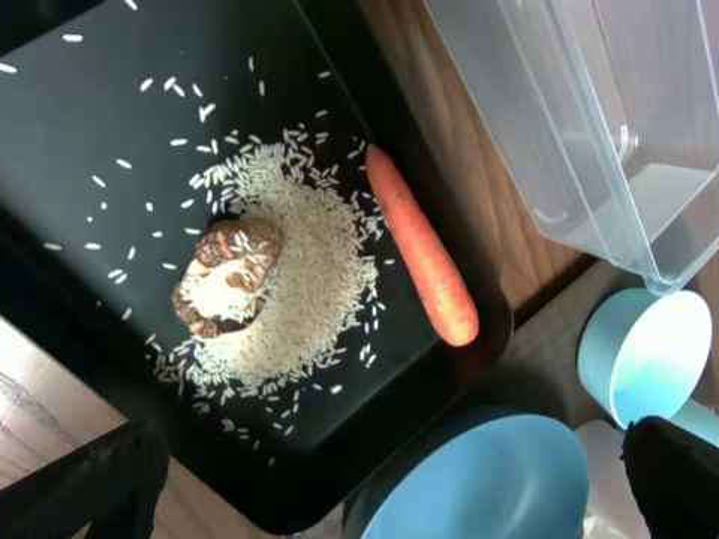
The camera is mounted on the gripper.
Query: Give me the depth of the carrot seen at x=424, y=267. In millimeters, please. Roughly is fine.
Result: 282 millimetres
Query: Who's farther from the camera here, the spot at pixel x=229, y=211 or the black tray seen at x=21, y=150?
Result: the spot at pixel x=229, y=211
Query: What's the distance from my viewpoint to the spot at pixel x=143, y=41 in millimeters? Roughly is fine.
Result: 217 millimetres
